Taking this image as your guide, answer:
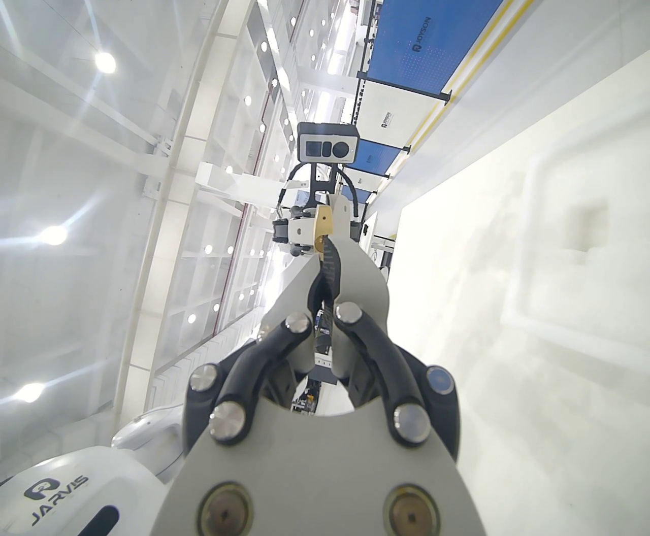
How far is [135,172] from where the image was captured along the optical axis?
3013 millimetres

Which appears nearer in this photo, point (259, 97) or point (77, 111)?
point (77, 111)

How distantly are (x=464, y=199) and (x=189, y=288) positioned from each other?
4.831 m

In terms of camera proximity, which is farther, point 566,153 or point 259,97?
point 259,97

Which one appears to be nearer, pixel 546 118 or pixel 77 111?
pixel 546 118

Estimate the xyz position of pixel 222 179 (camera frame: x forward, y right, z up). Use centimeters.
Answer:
(361.7, -155.5, 117.8)

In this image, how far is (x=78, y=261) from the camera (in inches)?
102.08

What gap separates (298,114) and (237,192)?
3599 mm

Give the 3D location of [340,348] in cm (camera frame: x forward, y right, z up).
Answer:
(8.6, 0.5, -3.2)

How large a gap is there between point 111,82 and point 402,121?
3.762m

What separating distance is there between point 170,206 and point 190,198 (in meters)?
0.305

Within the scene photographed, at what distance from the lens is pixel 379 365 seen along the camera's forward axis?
0.070 meters

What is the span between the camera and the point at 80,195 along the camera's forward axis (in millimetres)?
2461

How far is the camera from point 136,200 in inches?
123.47

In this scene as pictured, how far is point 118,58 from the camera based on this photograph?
242.4 centimetres

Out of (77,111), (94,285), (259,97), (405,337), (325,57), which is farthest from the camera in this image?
(325,57)

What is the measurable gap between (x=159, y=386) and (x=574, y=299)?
5140mm

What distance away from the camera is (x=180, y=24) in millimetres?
3006

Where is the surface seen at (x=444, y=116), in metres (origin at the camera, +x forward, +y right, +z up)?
(2.826, 1.410, 1.680)

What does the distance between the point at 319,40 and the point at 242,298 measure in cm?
663.6

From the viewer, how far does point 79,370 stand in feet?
9.234

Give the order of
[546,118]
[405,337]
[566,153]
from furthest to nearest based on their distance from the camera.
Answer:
[405,337] > [546,118] > [566,153]

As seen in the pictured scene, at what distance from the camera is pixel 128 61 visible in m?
2.539
